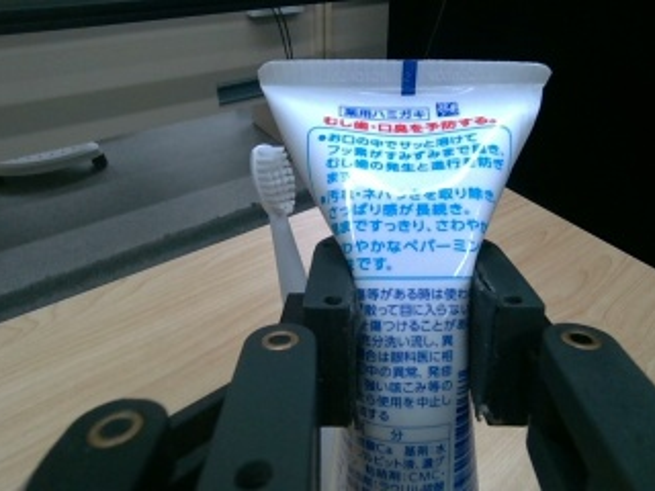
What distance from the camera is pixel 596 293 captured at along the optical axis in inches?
15.54

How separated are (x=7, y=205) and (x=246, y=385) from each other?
1.909m

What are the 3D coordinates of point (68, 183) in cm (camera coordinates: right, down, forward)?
(-96.9, -23.5, 172.7)

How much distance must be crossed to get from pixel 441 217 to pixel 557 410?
0.040 meters

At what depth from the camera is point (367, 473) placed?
8.6 centimetres

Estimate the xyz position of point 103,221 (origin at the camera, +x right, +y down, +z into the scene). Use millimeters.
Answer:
(-750, -79, 1540)

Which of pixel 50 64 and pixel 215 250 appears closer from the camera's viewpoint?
pixel 215 250

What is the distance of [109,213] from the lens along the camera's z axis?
5.166ft

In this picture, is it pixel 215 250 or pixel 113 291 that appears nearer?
pixel 113 291

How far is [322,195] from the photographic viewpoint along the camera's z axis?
0.303 feet

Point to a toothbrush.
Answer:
(275, 205)

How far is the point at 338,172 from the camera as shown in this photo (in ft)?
0.299

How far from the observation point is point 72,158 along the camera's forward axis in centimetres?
167.8

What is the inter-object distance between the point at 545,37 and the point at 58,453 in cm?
133.0

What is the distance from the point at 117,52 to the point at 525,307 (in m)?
1.351

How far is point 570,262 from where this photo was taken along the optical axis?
42.9cm

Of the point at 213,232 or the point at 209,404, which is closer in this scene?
the point at 209,404

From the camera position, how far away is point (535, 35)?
113.1 centimetres
